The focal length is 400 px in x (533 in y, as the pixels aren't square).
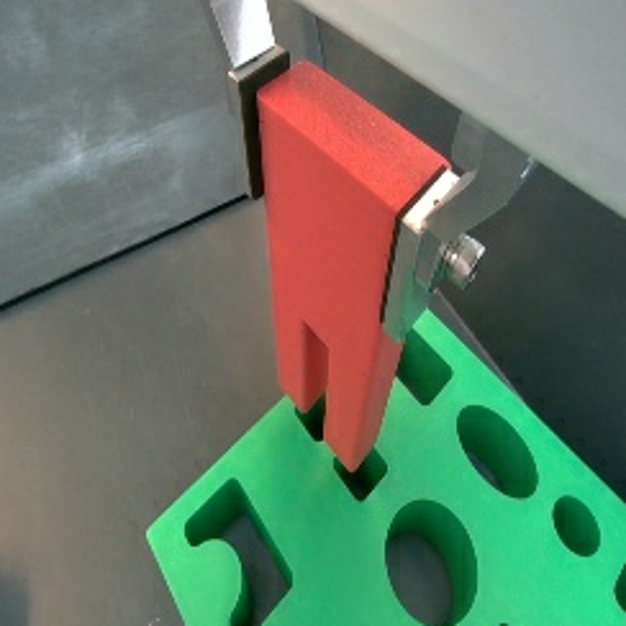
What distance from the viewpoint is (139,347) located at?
0.356 metres

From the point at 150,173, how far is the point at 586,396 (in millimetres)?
421

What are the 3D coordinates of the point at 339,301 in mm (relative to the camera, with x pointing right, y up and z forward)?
(10, 3, 153)

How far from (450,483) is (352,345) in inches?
5.25

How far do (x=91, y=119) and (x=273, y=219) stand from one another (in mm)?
333

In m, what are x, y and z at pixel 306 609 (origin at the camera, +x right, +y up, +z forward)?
(-0.003, -0.121, 0.216)

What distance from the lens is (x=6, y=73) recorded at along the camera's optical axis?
1.218 feet

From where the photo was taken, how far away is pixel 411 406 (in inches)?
10.88

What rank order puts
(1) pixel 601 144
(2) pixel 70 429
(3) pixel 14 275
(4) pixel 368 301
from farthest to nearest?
(3) pixel 14 275
(2) pixel 70 429
(4) pixel 368 301
(1) pixel 601 144

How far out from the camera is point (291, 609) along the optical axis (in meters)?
0.216

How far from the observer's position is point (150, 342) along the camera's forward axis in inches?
14.17

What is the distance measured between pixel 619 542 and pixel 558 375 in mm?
100

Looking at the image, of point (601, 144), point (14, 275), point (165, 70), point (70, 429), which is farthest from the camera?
point (165, 70)

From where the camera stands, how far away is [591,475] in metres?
0.254

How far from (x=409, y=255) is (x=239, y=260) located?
316 mm

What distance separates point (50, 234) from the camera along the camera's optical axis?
0.382 m

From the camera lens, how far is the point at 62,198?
0.386m

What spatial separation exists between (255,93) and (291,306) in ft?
0.247

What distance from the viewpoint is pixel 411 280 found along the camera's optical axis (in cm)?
11.7

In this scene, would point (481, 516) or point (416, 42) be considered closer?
point (416, 42)

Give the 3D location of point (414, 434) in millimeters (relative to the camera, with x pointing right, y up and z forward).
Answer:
(67, -61, 266)

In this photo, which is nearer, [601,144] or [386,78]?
[601,144]

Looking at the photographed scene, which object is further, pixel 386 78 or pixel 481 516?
pixel 386 78
